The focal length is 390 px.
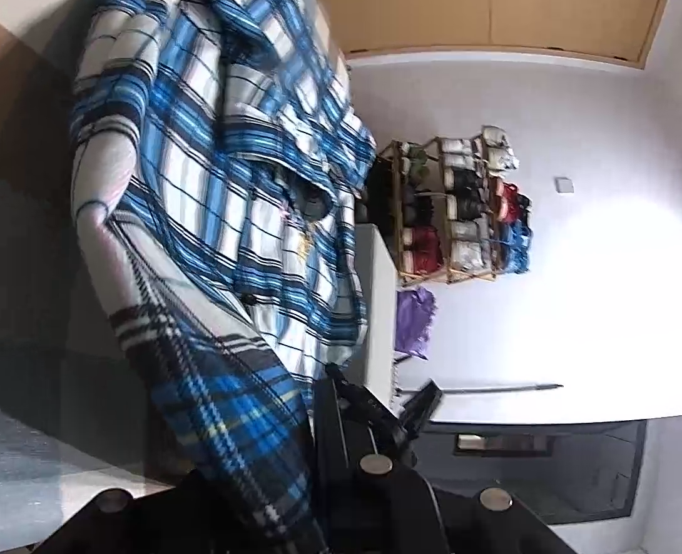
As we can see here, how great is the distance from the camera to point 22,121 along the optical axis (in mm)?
116

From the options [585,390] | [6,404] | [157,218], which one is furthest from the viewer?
[585,390]

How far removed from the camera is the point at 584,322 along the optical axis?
160.8 centimetres

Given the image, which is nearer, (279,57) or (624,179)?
(279,57)

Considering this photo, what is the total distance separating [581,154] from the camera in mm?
1845

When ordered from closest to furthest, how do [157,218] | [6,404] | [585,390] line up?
1. [6,404]
2. [157,218]
3. [585,390]

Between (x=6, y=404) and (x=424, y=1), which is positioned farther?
(x=424, y=1)

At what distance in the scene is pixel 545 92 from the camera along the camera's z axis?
2.00 meters

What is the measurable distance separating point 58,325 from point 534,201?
210.2 cm

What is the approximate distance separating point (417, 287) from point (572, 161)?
125.2 centimetres

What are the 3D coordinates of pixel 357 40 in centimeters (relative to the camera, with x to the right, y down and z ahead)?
(14.1, -152.4, 217.2)

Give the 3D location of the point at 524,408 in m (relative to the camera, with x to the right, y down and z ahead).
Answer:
(0.861, 0.589, 1.575)

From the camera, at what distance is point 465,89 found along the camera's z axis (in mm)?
2137

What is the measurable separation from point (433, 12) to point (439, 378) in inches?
79.82

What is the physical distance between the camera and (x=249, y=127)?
27.1 cm

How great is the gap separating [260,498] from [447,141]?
73.87 inches

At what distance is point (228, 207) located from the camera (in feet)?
0.95

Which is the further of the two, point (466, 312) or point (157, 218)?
point (466, 312)

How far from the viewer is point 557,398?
5.070ft

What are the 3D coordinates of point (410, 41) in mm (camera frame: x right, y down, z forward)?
(475, -1507, 2132)

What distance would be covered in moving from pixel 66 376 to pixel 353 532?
155 mm

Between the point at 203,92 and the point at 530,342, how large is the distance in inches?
69.87

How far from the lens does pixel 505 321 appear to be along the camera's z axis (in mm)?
1707
